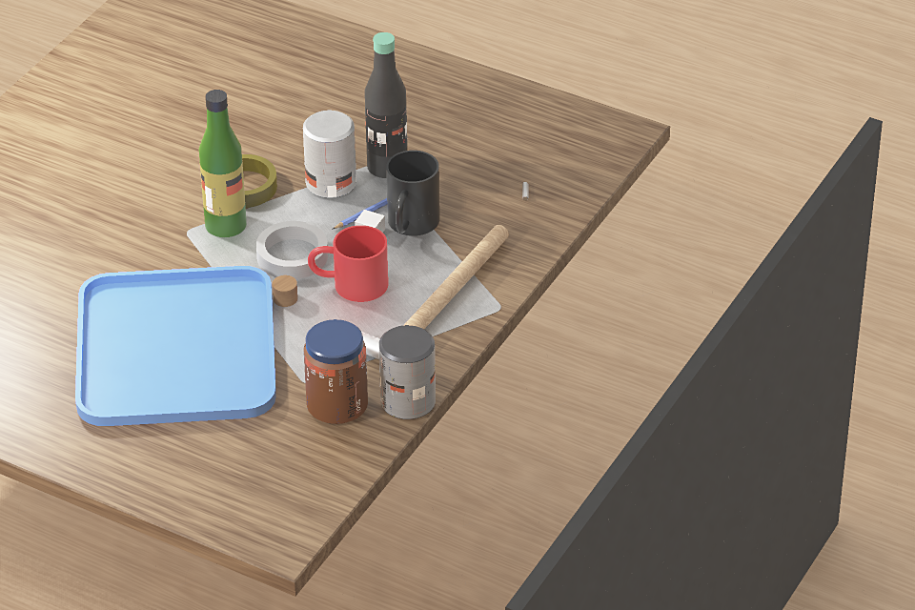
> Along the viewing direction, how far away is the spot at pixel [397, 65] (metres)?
4.56
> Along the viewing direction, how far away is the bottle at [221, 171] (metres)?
4.17
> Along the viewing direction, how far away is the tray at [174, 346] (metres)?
4.07
